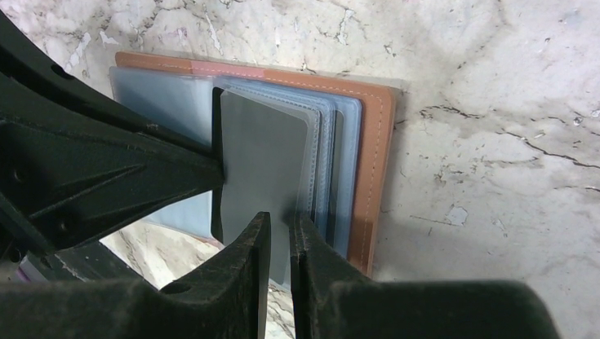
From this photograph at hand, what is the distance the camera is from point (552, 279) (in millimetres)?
117

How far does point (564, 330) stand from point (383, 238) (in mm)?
68

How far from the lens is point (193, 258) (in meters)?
0.229

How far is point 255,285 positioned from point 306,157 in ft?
0.208

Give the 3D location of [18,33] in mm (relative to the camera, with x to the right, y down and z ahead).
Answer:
(-115, -56, 143)

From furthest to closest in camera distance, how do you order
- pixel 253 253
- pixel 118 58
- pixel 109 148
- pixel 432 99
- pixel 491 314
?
pixel 118 58, pixel 109 148, pixel 432 99, pixel 253 253, pixel 491 314

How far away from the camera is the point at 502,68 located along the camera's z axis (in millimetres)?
107

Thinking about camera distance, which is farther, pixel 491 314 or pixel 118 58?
pixel 118 58

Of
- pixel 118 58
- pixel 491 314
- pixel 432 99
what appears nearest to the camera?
pixel 491 314

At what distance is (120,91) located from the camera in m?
0.185

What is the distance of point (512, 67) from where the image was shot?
0.105 metres

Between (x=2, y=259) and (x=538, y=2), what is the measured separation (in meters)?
0.206

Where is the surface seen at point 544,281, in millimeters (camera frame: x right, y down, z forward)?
(83, 38, 118)

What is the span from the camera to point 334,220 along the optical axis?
144mm

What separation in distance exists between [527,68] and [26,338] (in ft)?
0.408

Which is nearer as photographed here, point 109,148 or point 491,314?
point 491,314

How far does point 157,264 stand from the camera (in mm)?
257

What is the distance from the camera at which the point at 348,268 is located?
0.085 meters

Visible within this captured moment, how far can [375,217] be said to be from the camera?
13.6 centimetres

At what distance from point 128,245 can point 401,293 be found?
0.933 ft

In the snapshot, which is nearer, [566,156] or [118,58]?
[566,156]

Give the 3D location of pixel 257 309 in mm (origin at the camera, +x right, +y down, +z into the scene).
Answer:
(-11, 37, 92)

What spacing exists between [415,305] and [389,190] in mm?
110
